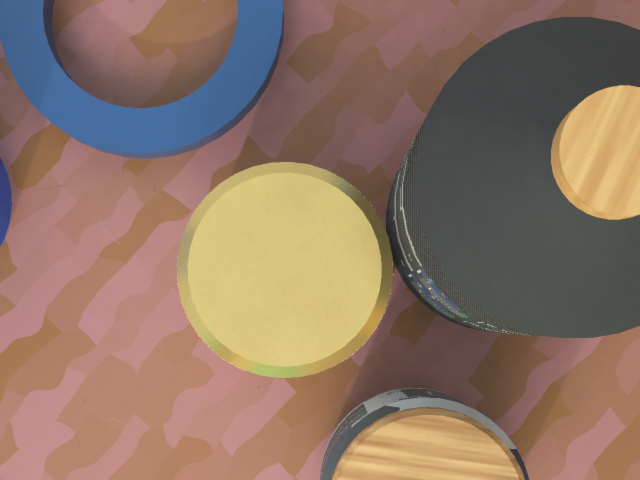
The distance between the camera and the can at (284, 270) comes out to 24.2in.
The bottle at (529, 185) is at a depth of 17.6in.
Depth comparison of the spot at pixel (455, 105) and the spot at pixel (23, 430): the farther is the spot at pixel (23, 430).
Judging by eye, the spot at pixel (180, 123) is 27.7in from the camera.
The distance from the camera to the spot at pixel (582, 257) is 17.9in.
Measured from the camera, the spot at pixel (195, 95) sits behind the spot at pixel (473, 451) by 3.7in.
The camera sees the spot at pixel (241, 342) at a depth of 24.2in.
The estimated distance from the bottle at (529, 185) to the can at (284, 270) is 7.2in.
